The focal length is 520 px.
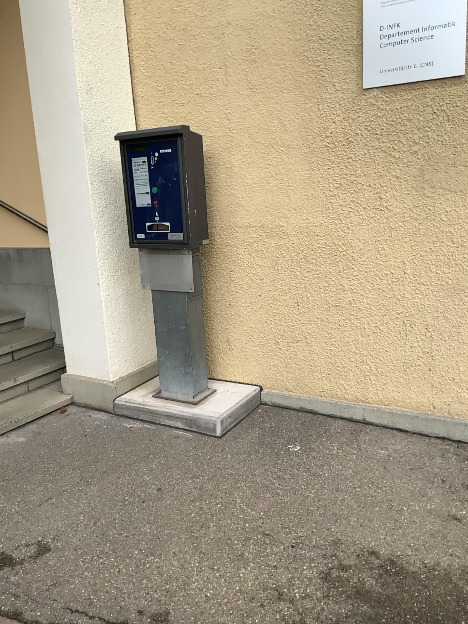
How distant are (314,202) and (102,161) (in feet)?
4.31

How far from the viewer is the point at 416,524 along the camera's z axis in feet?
7.40

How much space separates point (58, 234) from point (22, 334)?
1.26 metres

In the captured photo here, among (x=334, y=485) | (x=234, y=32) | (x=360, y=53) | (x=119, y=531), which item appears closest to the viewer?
(x=119, y=531)

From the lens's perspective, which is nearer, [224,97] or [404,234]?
[404,234]

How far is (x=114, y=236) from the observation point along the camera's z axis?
334 cm

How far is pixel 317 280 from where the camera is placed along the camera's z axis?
314cm

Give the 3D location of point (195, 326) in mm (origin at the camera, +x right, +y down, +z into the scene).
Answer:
(-256, 145, 3490)

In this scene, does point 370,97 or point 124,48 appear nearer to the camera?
point 370,97

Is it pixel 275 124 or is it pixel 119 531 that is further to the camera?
pixel 275 124

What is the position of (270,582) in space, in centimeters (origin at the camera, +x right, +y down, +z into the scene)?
(14, 105, 196)

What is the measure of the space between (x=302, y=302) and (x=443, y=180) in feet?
3.46

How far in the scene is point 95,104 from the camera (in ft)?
10.3

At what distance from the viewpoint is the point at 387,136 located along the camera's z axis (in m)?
2.77

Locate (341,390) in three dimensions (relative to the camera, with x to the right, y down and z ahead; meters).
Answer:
(0.67, 0.53, 3.22)

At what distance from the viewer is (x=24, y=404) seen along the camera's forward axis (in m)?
3.49

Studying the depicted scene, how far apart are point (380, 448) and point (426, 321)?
750 mm

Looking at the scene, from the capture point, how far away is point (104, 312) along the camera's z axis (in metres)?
3.36

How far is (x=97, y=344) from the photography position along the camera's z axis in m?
3.39

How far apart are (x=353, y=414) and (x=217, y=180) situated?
1700mm

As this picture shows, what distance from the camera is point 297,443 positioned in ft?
9.77

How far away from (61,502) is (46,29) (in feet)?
8.80

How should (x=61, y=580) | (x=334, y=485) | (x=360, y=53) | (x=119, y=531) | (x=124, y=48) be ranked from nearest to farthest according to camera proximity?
(x=61, y=580) → (x=119, y=531) → (x=334, y=485) → (x=360, y=53) → (x=124, y=48)
